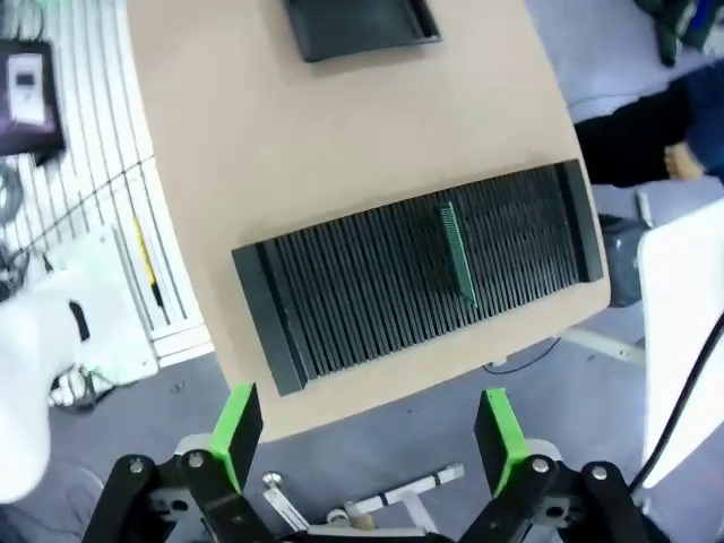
> What is the Euclidean distance between the ribbed rack at (341, 294) and point (50, 492)?
1.867 m
> Can you estimate how far point (630, 428) is from point (680, 246)?
1.729 m
> Please tell me the depth of the ribbed rack at (341, 294) as seen from the camera.
0.479 m
> Depth reading at point (680, 246)?
0.633 m
